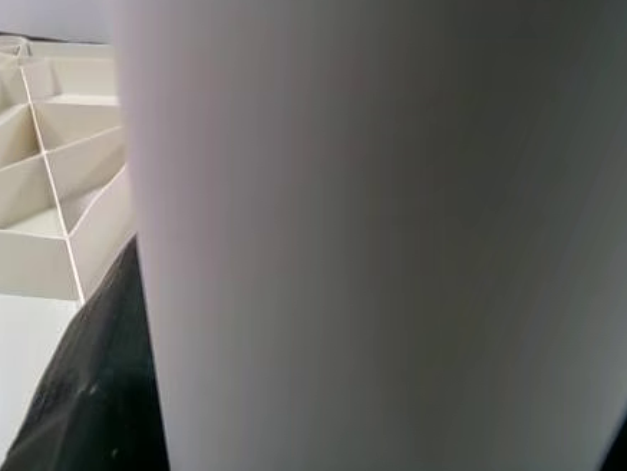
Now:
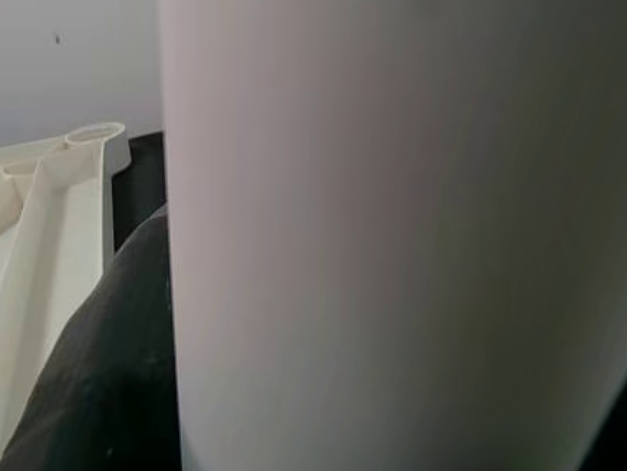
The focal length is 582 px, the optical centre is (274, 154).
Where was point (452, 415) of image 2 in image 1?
out of view
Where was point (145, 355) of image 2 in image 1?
on the gripper
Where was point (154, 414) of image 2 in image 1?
on the gripper
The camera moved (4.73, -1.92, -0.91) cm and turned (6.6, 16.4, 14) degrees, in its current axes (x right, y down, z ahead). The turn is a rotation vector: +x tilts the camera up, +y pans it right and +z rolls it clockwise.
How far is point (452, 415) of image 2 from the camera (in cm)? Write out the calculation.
Match in image 1: out of view, so can't triangulate
Depth: about 5.7 cm
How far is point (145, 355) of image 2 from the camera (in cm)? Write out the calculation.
Match in image 1: it moves with the camera, so can't triangulate
Depth: about 6.0 cm
